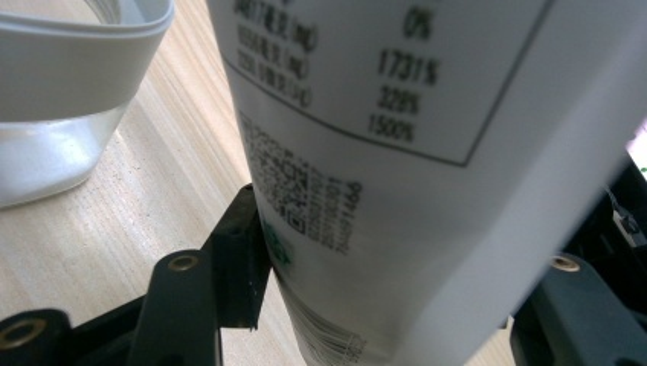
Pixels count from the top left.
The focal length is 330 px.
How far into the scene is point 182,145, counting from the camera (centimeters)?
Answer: 20.4 centimeters
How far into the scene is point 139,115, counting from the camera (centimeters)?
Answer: 19.3 centimeters
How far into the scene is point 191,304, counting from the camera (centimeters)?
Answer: 5.9 centimeters
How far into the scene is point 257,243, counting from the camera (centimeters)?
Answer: 8.1 centimeters
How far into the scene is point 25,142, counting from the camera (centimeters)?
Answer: 14.0 centimeters
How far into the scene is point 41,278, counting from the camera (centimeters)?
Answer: 13.2 centimeters
